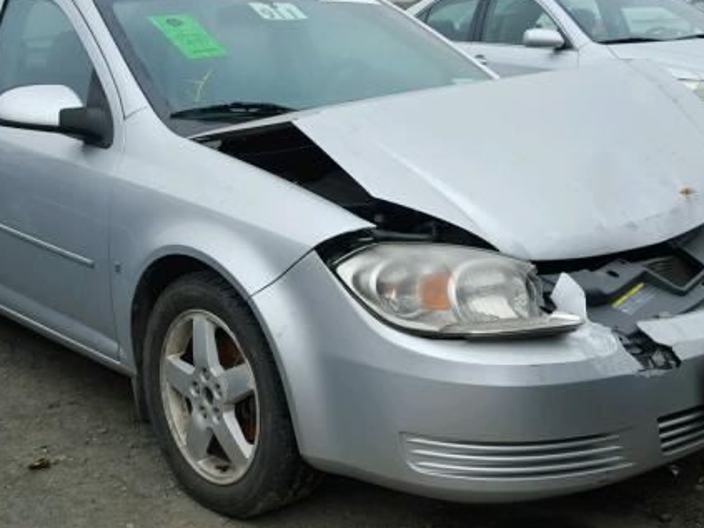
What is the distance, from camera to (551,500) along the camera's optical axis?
337 centimetres

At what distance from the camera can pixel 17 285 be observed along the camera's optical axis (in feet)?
13.7

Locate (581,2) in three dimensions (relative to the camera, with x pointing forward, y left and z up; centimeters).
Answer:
(857, -174, 198)

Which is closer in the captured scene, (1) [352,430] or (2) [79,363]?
(1) [352,430]

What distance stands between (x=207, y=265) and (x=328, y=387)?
58 cm

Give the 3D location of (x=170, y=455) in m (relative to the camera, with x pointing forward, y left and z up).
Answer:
(3.46, 0.56, -0.59)

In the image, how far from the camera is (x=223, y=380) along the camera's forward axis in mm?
3170

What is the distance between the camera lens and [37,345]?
4983 mm

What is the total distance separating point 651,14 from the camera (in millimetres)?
8749

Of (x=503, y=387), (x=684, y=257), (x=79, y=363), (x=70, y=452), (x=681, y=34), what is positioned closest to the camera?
(x=503, y=387)

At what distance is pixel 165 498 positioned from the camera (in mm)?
3449

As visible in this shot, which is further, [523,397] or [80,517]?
[80,517]

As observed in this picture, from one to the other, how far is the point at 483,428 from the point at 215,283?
904 mm

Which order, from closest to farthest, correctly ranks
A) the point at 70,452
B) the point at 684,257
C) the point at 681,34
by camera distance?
the point at 684,257 → the point at 70,452 → the point at 681,34

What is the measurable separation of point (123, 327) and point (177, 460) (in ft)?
1.54

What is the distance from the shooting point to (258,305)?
2.95 metres

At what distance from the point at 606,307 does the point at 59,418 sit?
2.17 m

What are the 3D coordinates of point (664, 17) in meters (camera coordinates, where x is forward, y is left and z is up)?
(8.77, -2.43, 1.91)

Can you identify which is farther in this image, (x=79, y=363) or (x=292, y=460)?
(x=79, y=363)

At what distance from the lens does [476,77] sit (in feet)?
14.2

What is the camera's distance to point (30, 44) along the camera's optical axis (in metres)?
4.23

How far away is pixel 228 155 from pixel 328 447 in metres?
0.93

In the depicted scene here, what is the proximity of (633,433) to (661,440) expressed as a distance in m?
0.11
